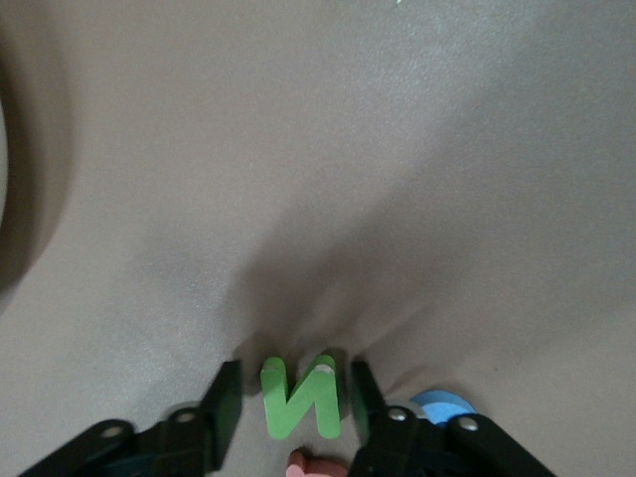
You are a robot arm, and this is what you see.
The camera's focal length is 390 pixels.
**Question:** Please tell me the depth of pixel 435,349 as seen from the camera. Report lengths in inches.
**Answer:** Pixel 435,349 sits 5.8 inches from the camera.

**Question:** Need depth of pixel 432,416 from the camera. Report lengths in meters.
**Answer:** The range from the camera to pixel 432,416 is 0.145 meters.

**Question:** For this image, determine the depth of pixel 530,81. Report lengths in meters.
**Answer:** Measured from the camera, pixel 530,81 is 0.128 meters away.

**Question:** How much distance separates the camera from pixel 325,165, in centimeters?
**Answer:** The z-distance from the camera to pixel 325,165 is 14.0 centimeters.

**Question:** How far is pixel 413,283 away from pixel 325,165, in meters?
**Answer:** distance from pixel 413,283 to pixel 325,165 is roughly 0.055 meters

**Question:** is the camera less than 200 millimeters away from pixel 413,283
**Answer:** Yes.

